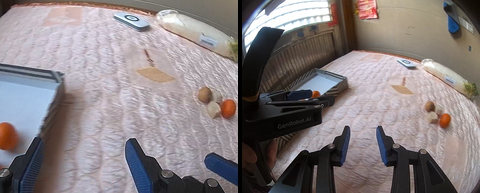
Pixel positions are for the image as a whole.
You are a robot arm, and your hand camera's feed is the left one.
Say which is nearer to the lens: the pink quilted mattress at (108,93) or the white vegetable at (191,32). the pink quilted mattress
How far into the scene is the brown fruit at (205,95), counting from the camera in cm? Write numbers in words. twenty-seven centimetres
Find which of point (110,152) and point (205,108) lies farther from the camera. point (205,108)
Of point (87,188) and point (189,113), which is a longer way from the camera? point (189,113)
